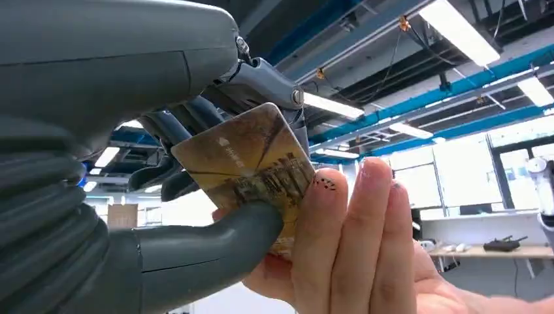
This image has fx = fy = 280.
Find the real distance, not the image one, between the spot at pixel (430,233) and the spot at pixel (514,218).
0.62 metres

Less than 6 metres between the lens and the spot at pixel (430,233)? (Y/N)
Y

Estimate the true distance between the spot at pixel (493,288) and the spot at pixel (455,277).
0.24 metres

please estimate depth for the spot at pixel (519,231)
2.05 metres

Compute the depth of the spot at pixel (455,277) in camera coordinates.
2.16 metres

